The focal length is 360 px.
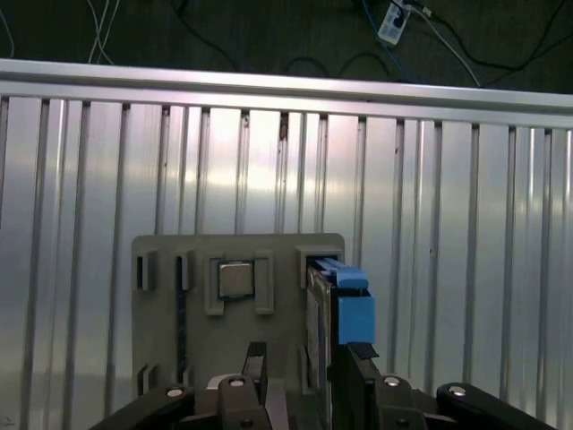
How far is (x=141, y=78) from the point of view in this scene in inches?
13.92

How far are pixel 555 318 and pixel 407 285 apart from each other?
0.159 metres

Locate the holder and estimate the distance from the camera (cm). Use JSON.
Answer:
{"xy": [170, 305], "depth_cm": 34.1}

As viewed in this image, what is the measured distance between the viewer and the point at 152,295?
341mm

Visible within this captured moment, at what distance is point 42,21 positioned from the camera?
120.3 cm

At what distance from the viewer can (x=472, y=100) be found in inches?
14.35

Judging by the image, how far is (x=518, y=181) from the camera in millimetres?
367

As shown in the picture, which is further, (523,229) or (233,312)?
(523,229)

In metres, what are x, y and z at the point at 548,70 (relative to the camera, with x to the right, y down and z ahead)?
(0.934, -0.532, 1.244)

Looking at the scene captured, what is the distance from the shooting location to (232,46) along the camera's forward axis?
1196 millimetres

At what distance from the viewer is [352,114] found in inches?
14.28

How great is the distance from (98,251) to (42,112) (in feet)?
0.500

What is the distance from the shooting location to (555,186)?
36.8cm

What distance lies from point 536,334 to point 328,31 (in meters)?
1.142

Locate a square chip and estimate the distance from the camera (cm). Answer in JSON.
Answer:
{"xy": [235, 279], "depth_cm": 33.6}

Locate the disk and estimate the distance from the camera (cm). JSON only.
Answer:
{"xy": [349, 309], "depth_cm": 19.7}

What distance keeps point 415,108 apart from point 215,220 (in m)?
0.235

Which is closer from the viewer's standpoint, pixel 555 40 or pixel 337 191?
pixel 337 191

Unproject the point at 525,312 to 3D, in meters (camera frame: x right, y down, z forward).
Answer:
(0.248, 0.095, 0.362)

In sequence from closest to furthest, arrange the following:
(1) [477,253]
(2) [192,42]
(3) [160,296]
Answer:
(3) [160,296] → (1) [477,253] → (2) [192,42]
